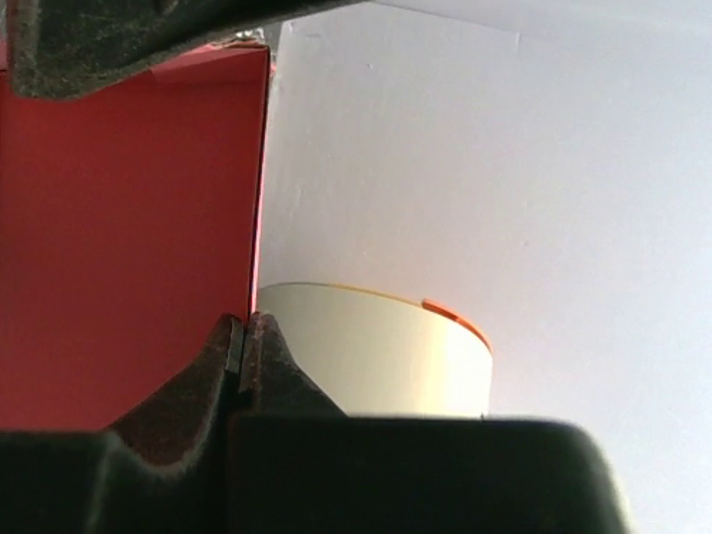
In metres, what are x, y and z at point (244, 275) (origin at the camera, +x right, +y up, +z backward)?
(-0.028, -0.002, -0.152)

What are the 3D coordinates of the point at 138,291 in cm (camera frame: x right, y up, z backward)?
(-5.7, -0.6, -15.8)

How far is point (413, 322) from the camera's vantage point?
0.49 meters

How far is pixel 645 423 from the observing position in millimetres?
699

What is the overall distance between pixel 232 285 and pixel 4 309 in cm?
7.0

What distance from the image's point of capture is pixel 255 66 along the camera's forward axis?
0.15 metres

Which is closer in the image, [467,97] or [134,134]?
[134,134]

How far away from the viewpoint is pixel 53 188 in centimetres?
15.8

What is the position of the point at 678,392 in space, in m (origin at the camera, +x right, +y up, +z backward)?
(0.334, -0.131, -0.693)

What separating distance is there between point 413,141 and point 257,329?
550 millimetres

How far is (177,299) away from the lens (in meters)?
0.16

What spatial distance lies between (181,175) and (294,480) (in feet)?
0.44

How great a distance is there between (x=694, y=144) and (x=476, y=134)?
0.21 metres

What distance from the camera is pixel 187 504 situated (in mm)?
47

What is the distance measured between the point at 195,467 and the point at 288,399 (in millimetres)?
47

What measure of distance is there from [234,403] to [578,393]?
2.180 ft

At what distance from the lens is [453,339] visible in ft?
1.65

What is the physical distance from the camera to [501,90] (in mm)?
642

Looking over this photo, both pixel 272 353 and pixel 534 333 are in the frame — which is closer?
pixel 272 353

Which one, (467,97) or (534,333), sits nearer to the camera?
(467,97)

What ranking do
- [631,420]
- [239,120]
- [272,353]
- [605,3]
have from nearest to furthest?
[272,353], [239,120], [605,3], [631,420]

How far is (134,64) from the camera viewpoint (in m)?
0.11

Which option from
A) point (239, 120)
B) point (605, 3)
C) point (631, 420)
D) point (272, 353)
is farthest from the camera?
point (631, 420)
